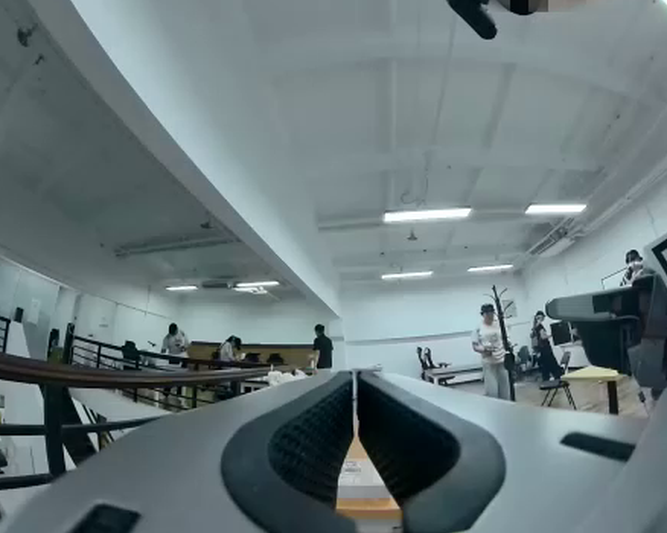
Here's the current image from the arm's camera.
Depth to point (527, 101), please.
1.954 m
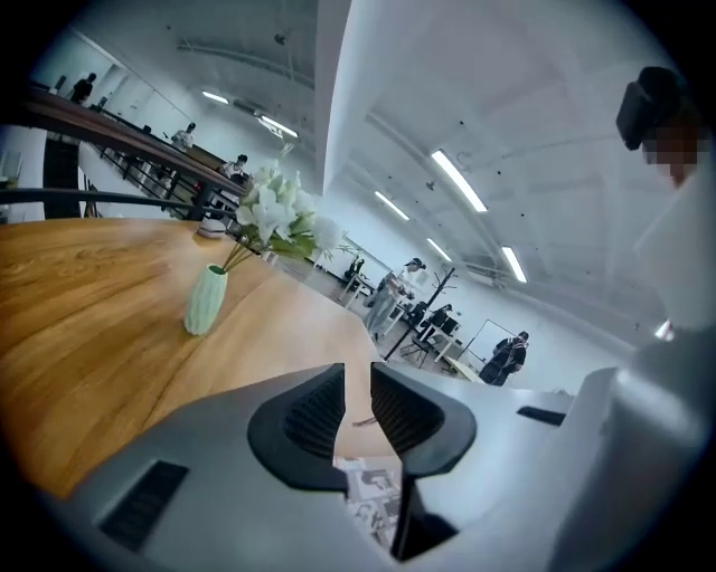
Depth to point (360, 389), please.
0.387 m
